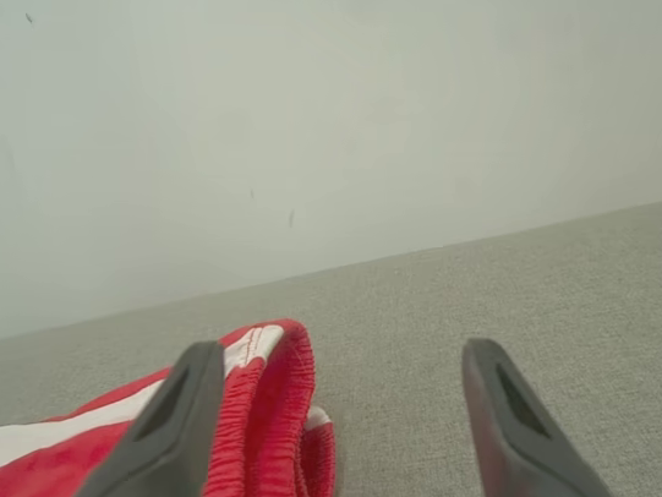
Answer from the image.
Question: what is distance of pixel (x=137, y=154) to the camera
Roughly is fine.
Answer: 60 centimeters

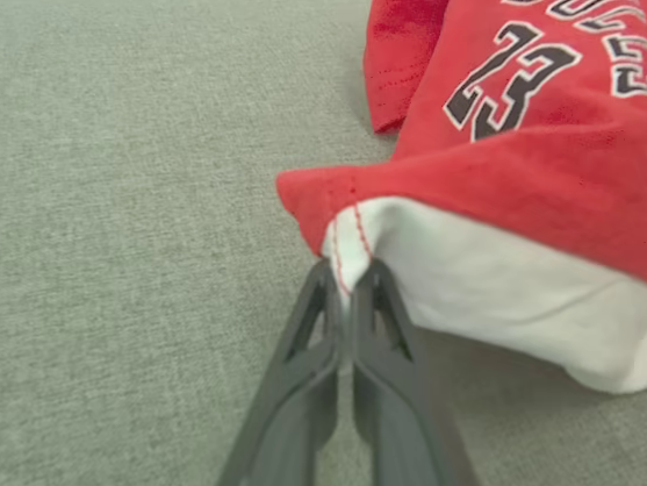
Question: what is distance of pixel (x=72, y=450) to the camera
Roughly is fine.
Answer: 12 centimeters

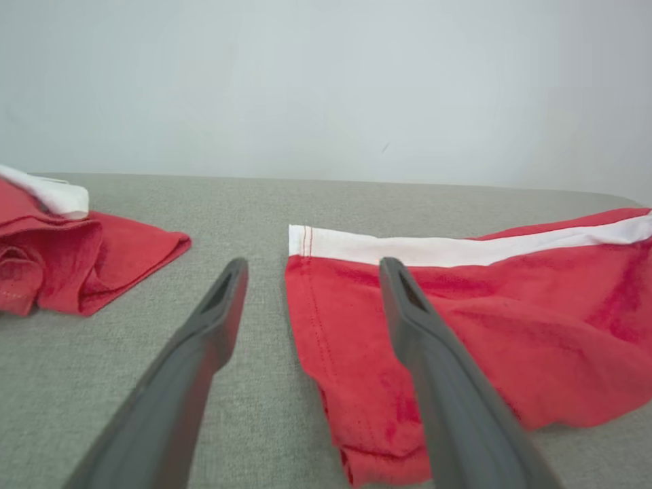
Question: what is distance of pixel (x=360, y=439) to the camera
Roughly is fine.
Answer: 14 centimeters

